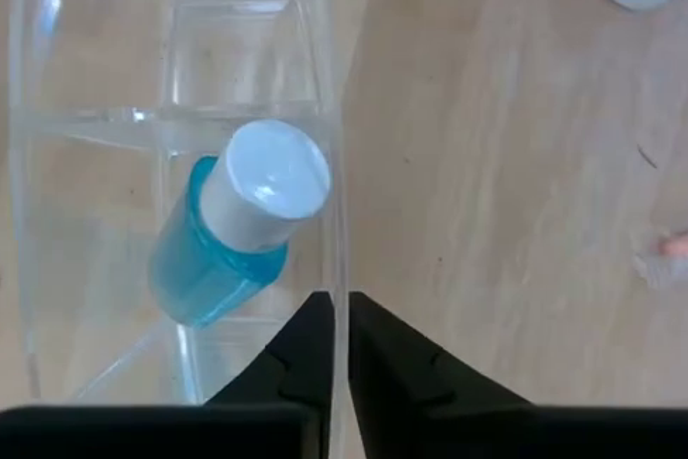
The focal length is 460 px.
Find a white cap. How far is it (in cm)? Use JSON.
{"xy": [265, 189], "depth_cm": 8.6}
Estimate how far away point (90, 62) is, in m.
0.197
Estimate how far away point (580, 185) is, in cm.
19.4
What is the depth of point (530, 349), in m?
0.200
